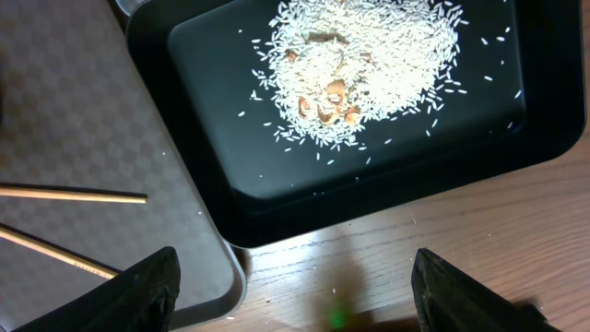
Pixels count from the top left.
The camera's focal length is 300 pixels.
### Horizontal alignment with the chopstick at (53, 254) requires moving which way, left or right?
Left.

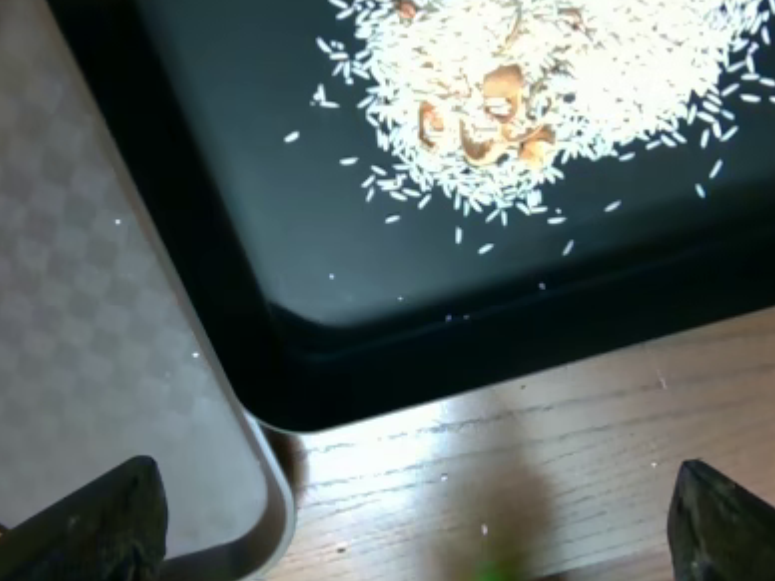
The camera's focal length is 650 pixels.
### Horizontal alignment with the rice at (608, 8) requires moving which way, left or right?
Right.

